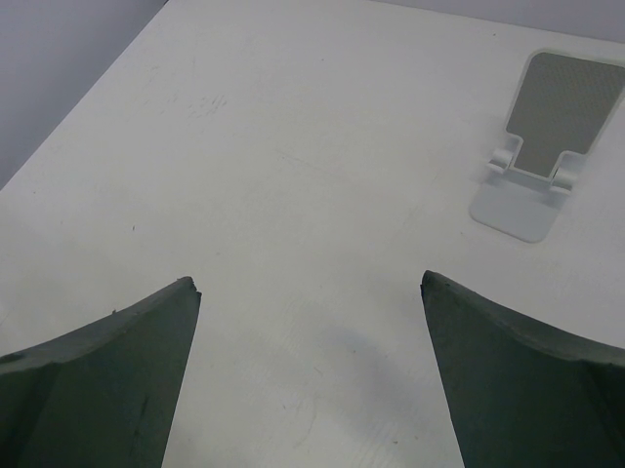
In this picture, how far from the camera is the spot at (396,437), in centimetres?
30.1 centimetres.
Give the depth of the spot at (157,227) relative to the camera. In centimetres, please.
46.6 centimetres.
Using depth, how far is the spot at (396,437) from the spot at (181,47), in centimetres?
Approximately 62.1 centimetres.
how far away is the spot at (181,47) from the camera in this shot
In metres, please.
Somewhere near 0.604 metres.
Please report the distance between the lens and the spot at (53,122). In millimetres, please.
Somewhere near 689 millimetres.
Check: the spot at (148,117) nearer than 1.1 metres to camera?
Yes
